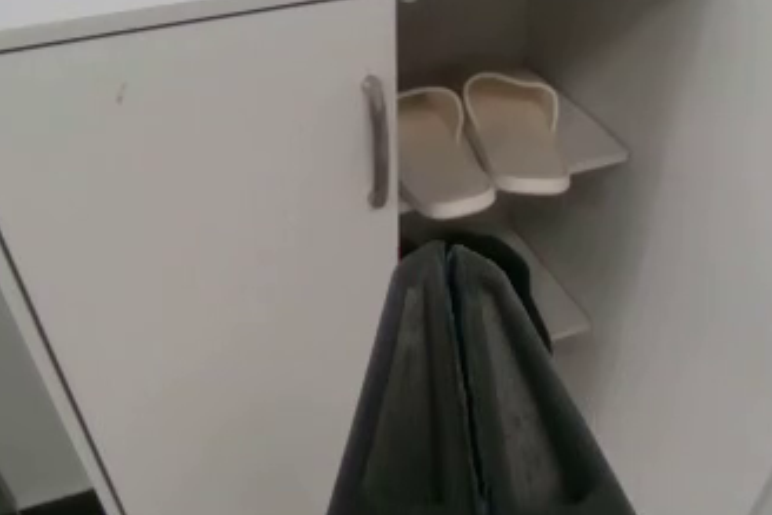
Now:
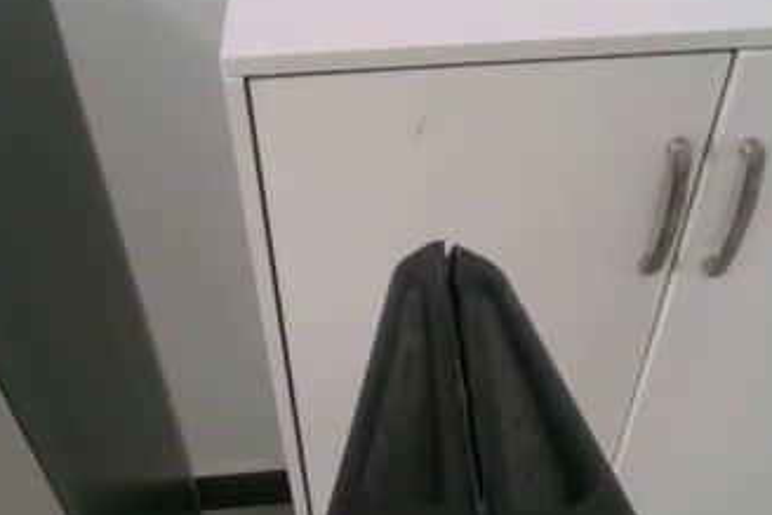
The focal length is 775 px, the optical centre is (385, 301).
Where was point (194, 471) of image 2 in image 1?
[17, 504]
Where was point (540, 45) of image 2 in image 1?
[210, 4]
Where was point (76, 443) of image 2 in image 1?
out of view
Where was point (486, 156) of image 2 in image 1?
[189, 114]
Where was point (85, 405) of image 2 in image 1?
out of view
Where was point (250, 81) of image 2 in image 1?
out of view
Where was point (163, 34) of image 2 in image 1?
out of view
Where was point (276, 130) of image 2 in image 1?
out of view
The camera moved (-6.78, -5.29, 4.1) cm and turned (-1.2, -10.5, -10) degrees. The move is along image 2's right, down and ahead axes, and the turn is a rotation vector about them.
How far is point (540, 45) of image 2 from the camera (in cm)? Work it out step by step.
Same point in image 1: (210, 4)
Lens distortion: small
With the camera's turn undone = (210, 4) rotated by (1.2, 10.5, 10) degrees = (408, -23)
Disparity in x = 408 − 540 = -132 px
Pixels from centre = 408 − 385 = 23 px
Depth = (focal length × move right − pixels from centre × move ahead) / disparity = (775 × (-6.78) − 23 × 4.1) / (-132) = (-5254.5 − 94.3) / (-132) = -5348.8 / (-132) = 40.5 cm
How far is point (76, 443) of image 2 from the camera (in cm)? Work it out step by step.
Same point in image 1: out of view, so can't triangulate
Estimated depth ≈ 64.3 cm
